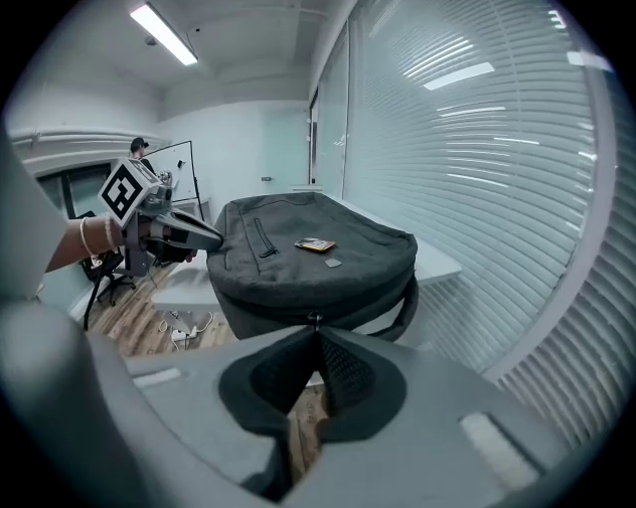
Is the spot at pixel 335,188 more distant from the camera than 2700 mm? nope
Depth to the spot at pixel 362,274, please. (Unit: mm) 136 mm
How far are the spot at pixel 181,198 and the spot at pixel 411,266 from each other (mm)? 3106 mm
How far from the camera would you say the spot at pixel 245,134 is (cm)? 224.5 cm
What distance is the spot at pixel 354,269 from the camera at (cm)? 19.2 cm
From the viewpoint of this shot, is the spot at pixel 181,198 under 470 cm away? yep
